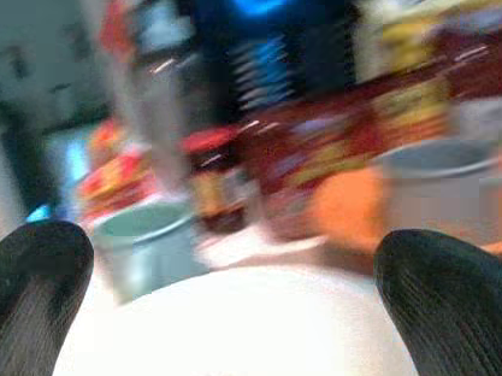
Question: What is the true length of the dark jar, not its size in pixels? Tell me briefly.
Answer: It comes to about 10.9 centimetres.

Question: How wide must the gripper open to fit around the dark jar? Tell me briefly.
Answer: Just about 5.3 centimetres.

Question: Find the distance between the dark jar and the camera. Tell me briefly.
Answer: Maybe 50.1 centimetres.

